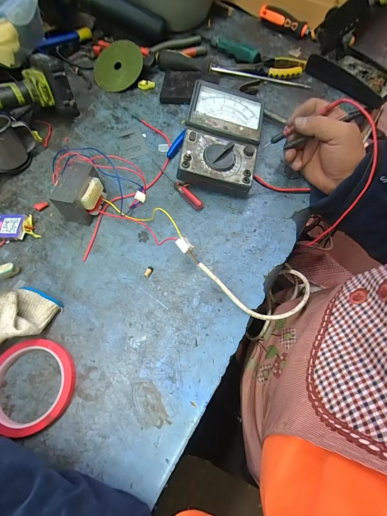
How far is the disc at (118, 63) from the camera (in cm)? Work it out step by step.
Edge pixels: (118, 40), (118, 92)
Real size across the view: about 10.2 cm
Size in the image = 92 - 40 = 52 px
Focal length: about 270 px
Depth = focal length * real size / size in the image = 270 * 10.2 / 52 = 53.0 cm
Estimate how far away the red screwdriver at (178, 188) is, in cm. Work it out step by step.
Edge pixels: (152, 159), (200, 210)
Real size across the view: about 11.0 cm
Size in the image = sqrt((200 - 152)^2 + (210 - 159)^2) = 70 px
Depth = focal length * real size / size in the image = 270 * 11.0 / 70 = 42.4 cm
